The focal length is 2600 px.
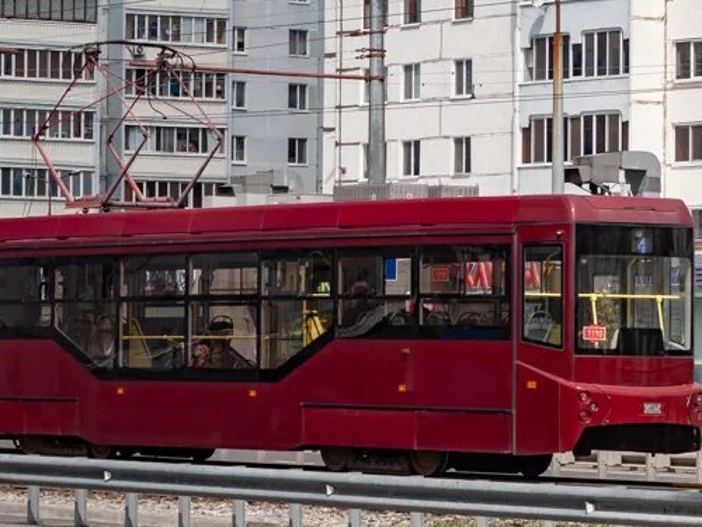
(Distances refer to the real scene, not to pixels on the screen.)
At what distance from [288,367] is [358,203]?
209cm

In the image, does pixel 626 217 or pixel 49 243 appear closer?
pixel 626 217

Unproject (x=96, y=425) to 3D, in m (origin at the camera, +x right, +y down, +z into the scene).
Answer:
(-3.20, 2.02, 32.58)

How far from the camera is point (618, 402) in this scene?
1098 inches

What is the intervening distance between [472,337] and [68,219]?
6.74 m

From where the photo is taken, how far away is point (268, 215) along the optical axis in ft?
100

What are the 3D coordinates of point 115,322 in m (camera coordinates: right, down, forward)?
(-2.94, 0.74, 32.47)

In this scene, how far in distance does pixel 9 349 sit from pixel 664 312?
960 cm

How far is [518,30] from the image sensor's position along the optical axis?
246ft

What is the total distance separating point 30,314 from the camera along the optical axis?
33.8 m

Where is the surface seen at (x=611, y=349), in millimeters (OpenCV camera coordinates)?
(2796, 917, 28094)

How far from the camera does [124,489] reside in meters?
25.6

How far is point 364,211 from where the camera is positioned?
2967 centimetres

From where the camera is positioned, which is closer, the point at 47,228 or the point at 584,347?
the point at 584,347

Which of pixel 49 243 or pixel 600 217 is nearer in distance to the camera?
pixel 600 217

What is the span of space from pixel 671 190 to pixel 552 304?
144ft

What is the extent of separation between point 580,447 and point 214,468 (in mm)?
4825

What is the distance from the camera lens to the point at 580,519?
21693 mm

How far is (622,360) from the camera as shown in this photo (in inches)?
1108

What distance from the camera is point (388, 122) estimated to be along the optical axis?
258 ft

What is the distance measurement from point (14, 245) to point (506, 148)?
41.7 m
